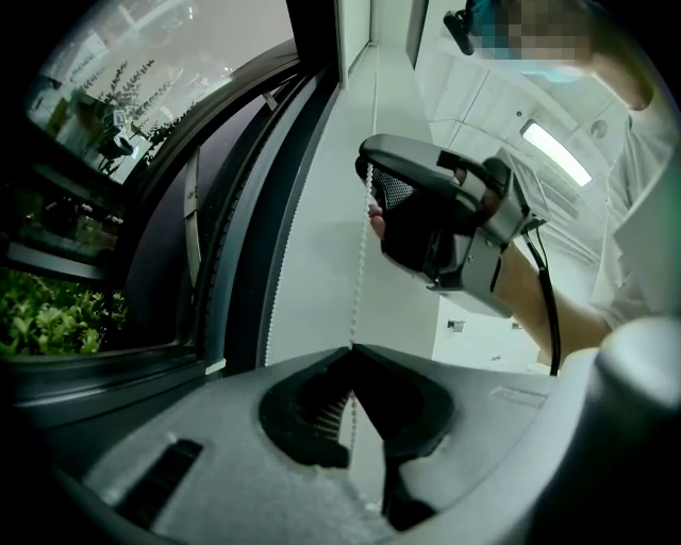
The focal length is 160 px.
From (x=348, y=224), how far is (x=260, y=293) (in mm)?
156

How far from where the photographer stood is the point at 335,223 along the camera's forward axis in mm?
235

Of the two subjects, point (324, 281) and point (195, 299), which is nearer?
point (195, 299)

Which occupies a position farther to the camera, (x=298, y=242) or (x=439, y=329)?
(x=439, y=329)

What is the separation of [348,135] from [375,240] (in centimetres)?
23.5

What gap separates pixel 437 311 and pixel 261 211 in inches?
11.12

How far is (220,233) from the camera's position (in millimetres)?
152

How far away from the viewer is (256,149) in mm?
170

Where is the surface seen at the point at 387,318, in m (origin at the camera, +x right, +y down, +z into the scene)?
(0.058, 0.063, 0.204)

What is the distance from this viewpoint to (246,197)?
0.547 feet

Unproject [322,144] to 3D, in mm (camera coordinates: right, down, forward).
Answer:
(-42, -250, 265)

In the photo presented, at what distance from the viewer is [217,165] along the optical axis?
23.9 cm

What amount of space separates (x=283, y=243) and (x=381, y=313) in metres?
0.164

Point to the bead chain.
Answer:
[361,265]

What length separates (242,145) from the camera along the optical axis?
8.73 inches

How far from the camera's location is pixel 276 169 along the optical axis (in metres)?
0.216

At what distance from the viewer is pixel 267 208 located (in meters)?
0.206

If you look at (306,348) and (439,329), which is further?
(439,329)
